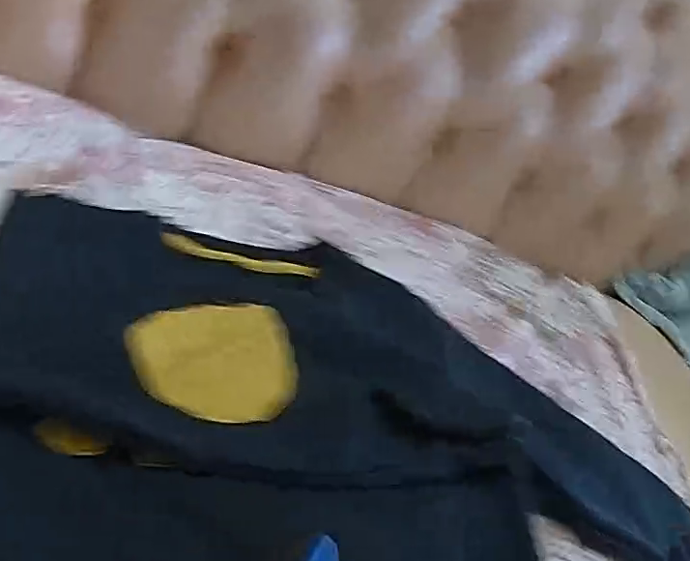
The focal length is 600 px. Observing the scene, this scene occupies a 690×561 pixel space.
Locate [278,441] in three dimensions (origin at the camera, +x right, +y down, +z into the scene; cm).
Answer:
(-3.5, 7.9, 29.5)

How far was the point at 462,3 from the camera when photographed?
21.37 inches

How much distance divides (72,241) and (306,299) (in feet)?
0.509

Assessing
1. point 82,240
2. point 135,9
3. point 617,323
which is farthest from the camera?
point 617,323

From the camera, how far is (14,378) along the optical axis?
0.797 feet

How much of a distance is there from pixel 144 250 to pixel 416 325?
19.1 centimetres

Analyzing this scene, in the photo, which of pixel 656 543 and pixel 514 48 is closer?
pixel 656 543

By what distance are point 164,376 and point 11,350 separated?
0.082 meters

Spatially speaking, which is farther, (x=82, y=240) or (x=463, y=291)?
(x=463, y=291)

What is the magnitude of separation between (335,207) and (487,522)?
337 mm

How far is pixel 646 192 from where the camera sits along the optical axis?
0.737 meters

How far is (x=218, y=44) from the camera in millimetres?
532

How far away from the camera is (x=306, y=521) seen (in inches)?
10.80

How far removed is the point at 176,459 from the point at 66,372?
68mm

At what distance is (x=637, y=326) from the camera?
2.467ft

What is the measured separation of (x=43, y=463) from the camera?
238 millimetres

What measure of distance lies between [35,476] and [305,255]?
0.254 meters

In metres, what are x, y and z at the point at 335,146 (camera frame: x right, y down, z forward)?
(-0.014, -0.141, 0.625)

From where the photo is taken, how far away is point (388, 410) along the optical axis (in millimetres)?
339

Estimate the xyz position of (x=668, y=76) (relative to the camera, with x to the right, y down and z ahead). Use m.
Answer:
(0.371, -0.268, 0.626)

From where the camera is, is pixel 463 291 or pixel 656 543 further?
pixel 463 291

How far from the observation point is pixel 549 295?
0.656 metres

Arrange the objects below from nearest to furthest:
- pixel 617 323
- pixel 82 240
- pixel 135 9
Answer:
pixel 82 240 < pixel 135 9 < pixel 617 323
